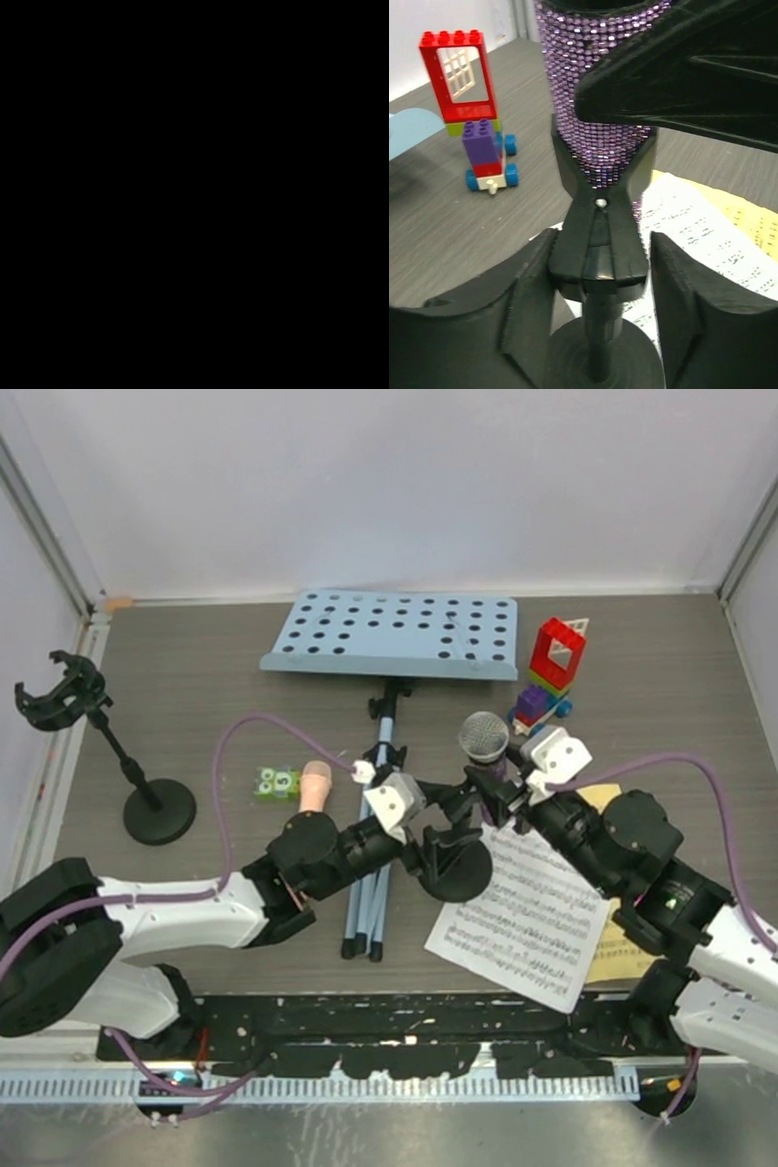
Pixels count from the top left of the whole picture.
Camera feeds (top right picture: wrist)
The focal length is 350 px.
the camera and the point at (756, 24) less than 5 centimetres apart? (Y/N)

N

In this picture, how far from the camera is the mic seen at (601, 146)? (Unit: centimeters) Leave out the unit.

13.2

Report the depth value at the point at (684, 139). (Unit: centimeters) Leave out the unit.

52.0

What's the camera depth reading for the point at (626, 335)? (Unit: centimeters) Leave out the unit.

30.2

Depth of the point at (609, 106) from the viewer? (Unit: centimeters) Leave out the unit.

10.4

